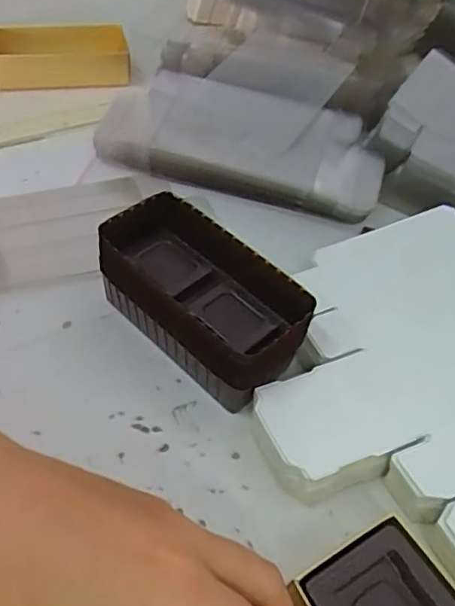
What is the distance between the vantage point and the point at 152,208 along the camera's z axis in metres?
0.33

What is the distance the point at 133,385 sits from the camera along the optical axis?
31.2 centimetres

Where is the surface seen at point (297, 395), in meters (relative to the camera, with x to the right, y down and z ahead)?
(0.036, 0.047, 0.302)

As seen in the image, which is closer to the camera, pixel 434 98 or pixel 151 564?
pixel 151 564

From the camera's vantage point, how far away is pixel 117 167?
16.91 inches

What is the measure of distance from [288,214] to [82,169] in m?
0.15

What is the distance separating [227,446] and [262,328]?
0.206 ft

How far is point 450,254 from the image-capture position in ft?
1.16

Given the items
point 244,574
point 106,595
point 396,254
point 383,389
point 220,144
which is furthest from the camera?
point 220,144

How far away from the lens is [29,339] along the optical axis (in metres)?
0.33

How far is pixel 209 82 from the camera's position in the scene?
44.0 cm

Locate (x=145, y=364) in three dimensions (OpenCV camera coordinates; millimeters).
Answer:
(-46, 34, 321)

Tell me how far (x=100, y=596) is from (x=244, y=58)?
1.332 feet

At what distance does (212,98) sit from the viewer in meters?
0.43

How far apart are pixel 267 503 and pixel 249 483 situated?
0.01 metres

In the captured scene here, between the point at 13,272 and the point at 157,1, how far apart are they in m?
0.43

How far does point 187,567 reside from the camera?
187 mm

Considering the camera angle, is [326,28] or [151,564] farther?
[326,28]

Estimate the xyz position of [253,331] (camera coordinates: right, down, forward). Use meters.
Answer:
(0.013, 0.015, 0.305)

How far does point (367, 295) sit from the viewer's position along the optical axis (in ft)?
1.11

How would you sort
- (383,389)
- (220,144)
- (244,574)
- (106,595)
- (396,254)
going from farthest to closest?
(220,144) → (396,254) → (383,389) → (244,574) → (106,595)

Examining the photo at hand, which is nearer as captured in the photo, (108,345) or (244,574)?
(244,574)

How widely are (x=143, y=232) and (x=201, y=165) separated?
9.3 centimetres
